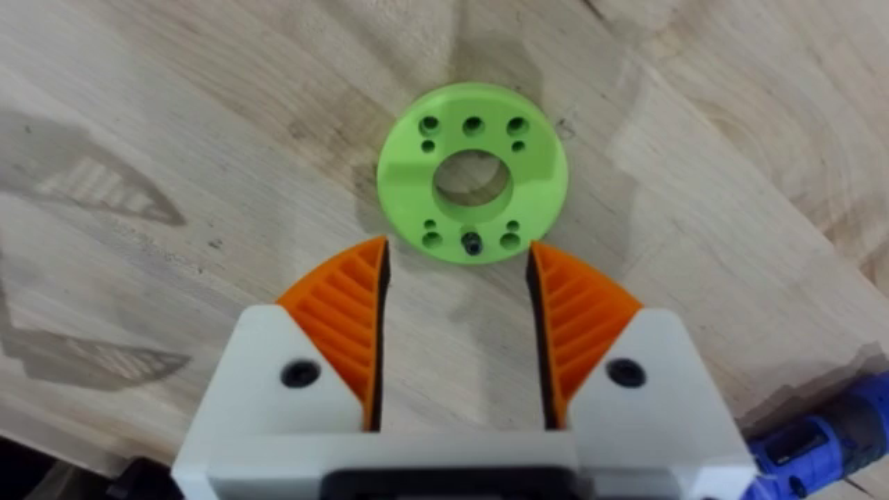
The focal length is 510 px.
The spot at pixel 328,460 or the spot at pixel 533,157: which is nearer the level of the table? spot at pixel 533,157
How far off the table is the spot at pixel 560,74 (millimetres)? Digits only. 0
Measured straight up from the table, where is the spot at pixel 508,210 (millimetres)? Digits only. 20
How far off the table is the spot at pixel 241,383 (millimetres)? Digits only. 166
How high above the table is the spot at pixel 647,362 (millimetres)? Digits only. 163
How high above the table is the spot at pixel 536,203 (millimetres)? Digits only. 19
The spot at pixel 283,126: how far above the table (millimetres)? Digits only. 0
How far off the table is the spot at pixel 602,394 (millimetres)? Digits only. 170
